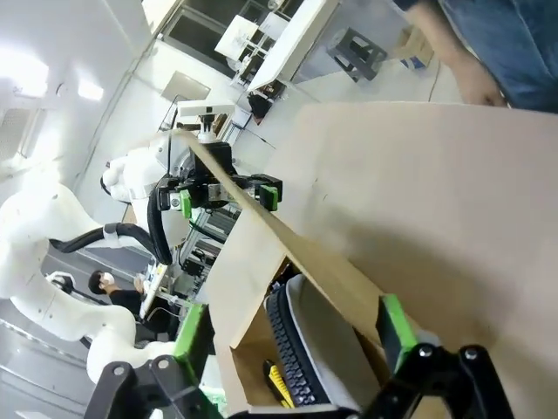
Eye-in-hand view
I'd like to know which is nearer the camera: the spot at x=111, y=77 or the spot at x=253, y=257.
The spot at x=253, y=257.
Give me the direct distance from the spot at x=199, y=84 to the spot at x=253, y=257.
555.1 cm.
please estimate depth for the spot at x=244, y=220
83.3 cm.
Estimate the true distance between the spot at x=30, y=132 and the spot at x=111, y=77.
213.3 cm.
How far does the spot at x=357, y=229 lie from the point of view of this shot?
42.3 cm.
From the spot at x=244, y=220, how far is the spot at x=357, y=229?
45.6 cm.
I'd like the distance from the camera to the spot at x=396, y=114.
44.7 cm.
